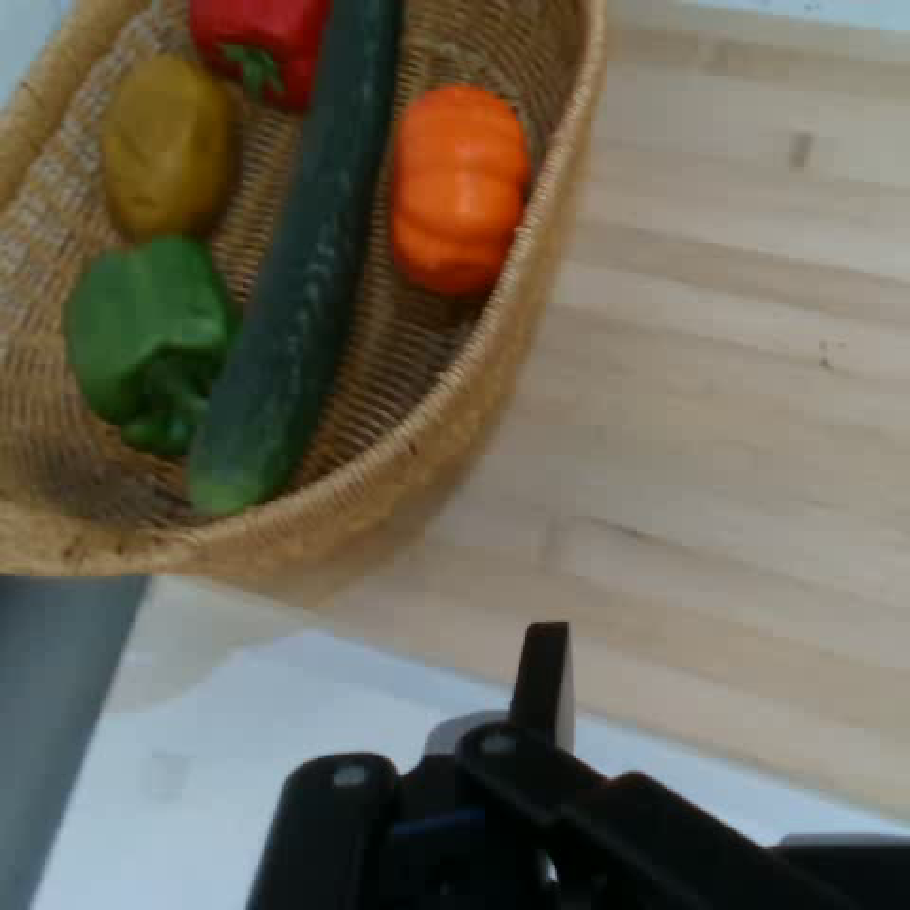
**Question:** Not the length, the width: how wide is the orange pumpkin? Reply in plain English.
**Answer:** The span of the orange pumpkin from edge to edge is 5.2 centimeters.

